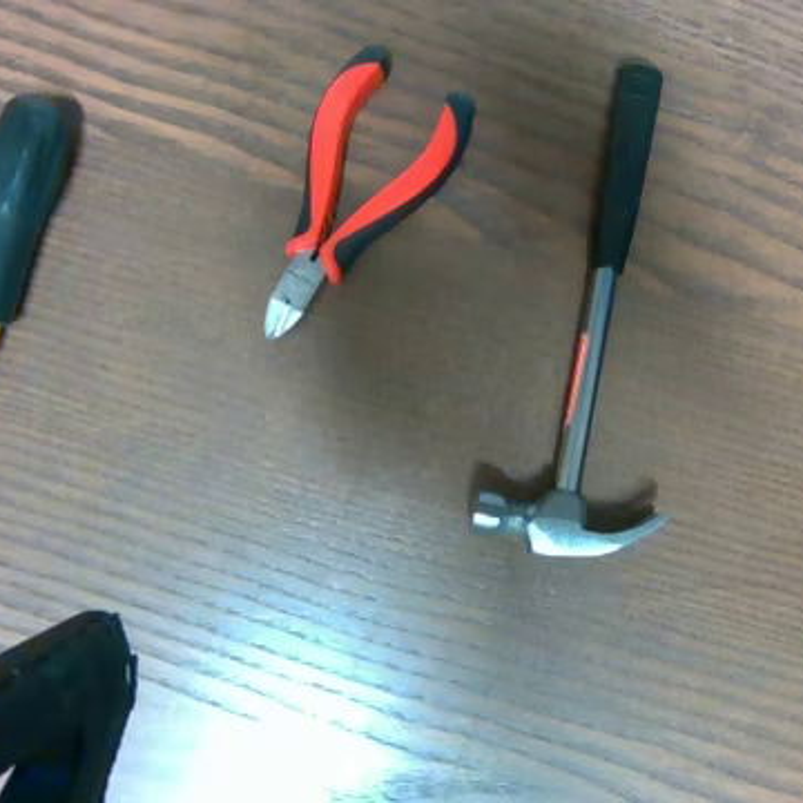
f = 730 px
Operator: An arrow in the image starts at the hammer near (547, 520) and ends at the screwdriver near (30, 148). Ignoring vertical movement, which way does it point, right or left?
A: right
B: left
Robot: B: left
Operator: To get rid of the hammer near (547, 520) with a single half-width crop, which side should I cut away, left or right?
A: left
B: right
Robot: B: right
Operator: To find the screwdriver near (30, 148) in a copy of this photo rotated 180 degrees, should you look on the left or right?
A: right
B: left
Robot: A: right
